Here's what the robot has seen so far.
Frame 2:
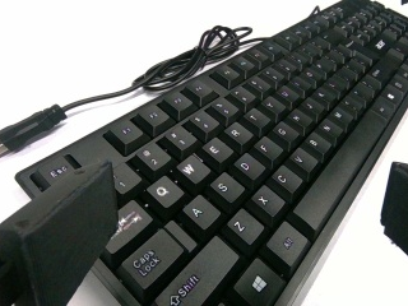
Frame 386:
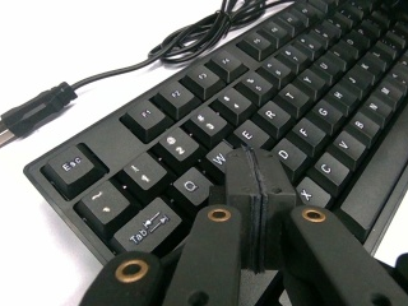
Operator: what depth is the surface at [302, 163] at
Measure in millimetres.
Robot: 124mm.
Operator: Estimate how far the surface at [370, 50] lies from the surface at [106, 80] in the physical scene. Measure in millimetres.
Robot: 171mm.
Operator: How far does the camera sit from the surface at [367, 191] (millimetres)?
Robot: 120mm.
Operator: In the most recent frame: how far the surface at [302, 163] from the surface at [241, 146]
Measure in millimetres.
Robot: 29mm.
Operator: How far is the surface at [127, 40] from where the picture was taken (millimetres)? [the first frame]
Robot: 243mm.
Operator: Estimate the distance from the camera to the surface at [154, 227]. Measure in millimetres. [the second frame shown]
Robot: 103mm.
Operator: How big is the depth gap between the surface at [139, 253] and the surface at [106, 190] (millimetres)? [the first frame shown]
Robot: 31mm.
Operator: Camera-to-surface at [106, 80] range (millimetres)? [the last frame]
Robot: 167mm.
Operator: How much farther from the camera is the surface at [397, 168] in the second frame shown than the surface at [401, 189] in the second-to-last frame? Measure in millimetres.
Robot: 61mm.
